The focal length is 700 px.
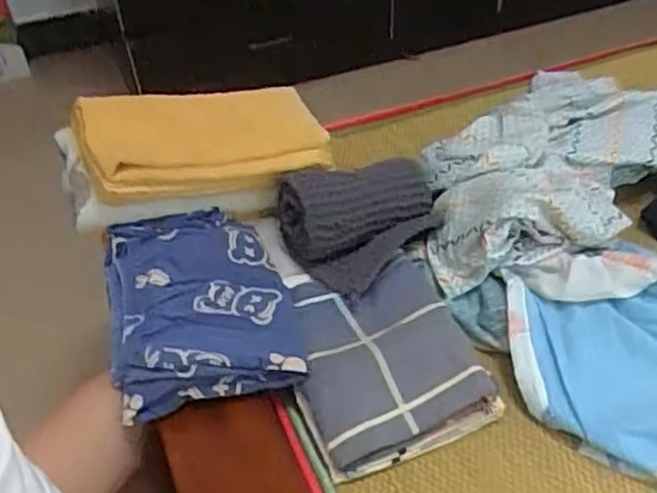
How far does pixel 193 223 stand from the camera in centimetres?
88.2

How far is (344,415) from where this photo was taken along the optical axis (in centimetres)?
72.4

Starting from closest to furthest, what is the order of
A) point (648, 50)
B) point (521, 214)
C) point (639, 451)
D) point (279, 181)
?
point (639, 451)
point (521, 214)
point (279, 181)
point (648, 50)

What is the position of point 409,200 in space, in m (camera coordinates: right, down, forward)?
(0.103, -0.059, 0.889)

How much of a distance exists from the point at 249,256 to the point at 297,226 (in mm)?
72

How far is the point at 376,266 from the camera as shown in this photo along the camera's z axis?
85.4 cm

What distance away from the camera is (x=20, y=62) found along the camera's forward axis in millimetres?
1994

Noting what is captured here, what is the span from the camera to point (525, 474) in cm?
72.6

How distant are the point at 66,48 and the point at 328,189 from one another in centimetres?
144.2

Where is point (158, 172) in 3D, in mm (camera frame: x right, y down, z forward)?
(-199, -86, 820)

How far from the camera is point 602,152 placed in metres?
0.964

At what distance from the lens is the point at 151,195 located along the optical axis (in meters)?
0.826

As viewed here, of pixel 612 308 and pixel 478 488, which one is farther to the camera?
pixel 612 308

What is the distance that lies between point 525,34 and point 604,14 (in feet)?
1.062

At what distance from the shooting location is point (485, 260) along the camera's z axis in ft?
2.698

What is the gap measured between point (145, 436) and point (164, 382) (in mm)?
62

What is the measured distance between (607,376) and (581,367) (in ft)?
0.093

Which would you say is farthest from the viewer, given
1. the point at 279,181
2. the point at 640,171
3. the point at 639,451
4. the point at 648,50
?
the point at 648,50

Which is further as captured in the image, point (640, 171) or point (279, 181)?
point (640, 171)

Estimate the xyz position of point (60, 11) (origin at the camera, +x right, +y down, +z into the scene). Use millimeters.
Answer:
(-726, -637, 1895)

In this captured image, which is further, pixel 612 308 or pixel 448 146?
pixel 448 146

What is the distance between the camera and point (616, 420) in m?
0.735

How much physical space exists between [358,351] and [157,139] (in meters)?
0.350
